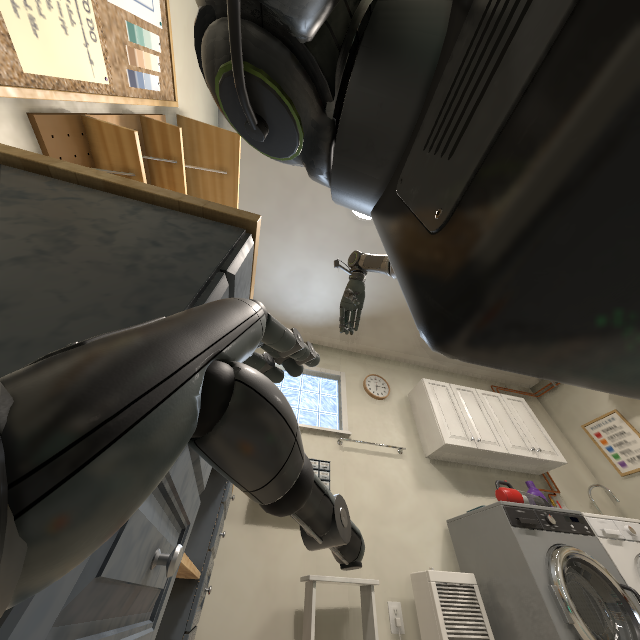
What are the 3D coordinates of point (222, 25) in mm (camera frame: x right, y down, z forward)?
(-54, -162, 133)

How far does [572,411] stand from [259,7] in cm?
422.0

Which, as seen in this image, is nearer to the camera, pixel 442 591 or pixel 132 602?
pixel 132 602

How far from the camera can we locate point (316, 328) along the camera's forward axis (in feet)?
9.056

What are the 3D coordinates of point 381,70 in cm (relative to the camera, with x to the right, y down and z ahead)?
(3.4, -13.8, 13.3)

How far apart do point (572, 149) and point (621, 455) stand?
3962 millimetres

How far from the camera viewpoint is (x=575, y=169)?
0.167 ft

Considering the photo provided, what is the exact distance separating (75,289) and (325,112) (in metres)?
0.295

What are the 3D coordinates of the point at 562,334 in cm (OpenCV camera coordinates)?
(7.4, 0.4, 7.4)

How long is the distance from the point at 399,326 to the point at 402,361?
24.20 inches

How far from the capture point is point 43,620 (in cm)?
12.8

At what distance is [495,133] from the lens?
0.070m

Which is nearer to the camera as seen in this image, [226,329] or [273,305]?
[226,329]

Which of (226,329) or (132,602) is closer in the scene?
(226,329)

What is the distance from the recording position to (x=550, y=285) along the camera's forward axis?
0.063 meters

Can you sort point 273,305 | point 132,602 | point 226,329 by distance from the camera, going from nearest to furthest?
point 226,329, point 132,602, point 273,305

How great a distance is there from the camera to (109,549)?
187 mm

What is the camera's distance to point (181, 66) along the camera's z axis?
110.9 cm

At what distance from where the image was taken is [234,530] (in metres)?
1.523

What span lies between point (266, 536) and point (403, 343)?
218.1 centimetres

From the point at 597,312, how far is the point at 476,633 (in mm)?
2127

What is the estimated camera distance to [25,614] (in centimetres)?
11.5

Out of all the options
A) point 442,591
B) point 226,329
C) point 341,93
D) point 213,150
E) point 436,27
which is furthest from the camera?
point 442,591
